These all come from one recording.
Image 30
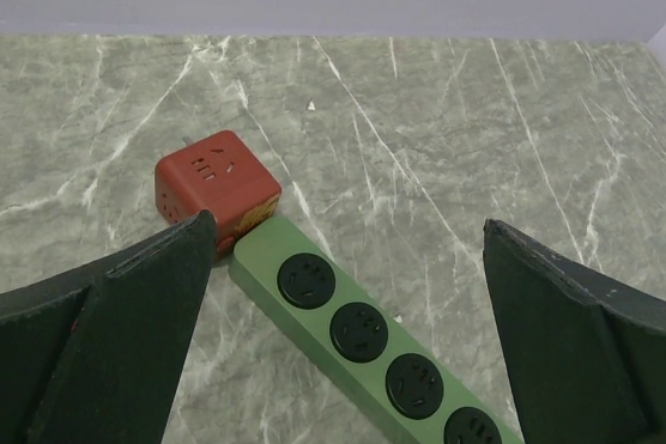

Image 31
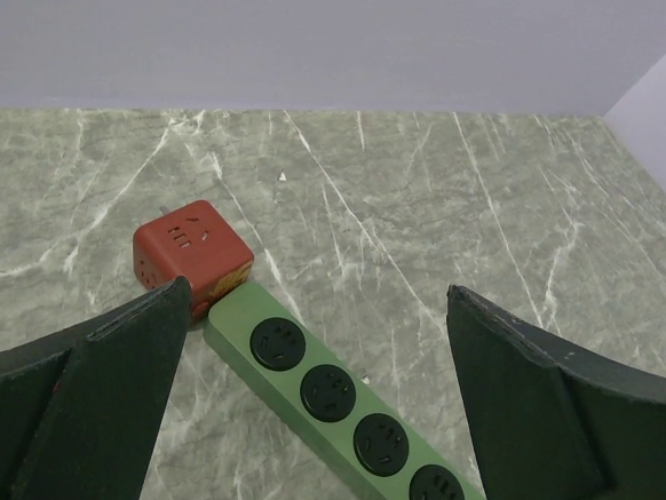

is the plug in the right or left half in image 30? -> left
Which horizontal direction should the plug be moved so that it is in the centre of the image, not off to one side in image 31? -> right
